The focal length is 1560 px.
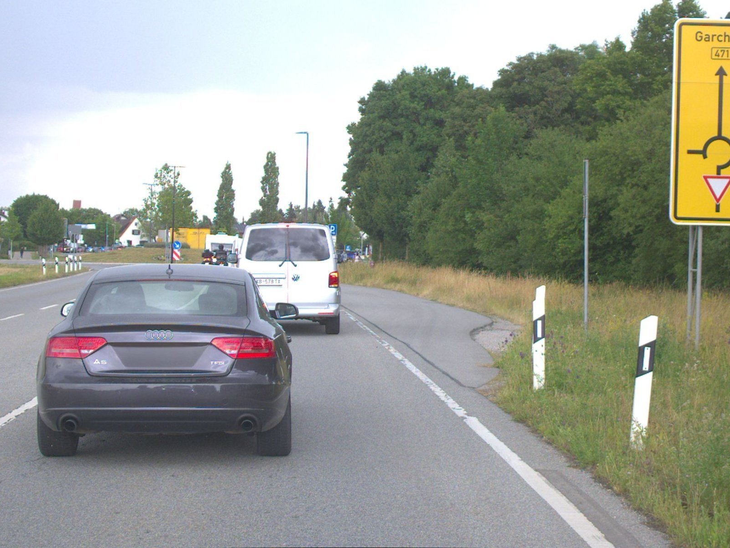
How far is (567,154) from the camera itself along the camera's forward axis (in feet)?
206

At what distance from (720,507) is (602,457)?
194 cm

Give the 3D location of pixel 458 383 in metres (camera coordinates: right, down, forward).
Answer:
(1.09, 1.26, 18.14)

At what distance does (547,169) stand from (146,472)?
47865 millimetres

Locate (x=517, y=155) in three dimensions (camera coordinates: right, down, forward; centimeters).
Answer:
(653, -505, 6730)

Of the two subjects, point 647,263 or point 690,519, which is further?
point 647,263

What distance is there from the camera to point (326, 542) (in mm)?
8262

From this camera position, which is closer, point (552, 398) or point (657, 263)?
point (552, 398)

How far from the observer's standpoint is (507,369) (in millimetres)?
20579

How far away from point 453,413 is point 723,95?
9354mm

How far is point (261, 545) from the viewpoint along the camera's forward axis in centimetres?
812

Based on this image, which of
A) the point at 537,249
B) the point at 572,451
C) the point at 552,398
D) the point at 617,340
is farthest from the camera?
the point at 537,249

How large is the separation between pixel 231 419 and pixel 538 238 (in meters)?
51.3

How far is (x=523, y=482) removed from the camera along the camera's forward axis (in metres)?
10.5

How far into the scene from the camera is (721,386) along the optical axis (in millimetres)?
17680

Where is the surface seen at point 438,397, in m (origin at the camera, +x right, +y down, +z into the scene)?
(0.77, 1.28, 16.39)

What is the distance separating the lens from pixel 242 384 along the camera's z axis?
406 inches

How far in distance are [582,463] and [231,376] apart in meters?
2.81

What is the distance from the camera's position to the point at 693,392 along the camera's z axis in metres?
17.5

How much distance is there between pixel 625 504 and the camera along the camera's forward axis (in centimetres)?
960

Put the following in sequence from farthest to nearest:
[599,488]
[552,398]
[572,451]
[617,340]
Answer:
[617,340], [552,398], [572,451], [599,488]

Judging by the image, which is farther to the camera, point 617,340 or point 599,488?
point 617,340

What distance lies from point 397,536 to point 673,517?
1.57 meters
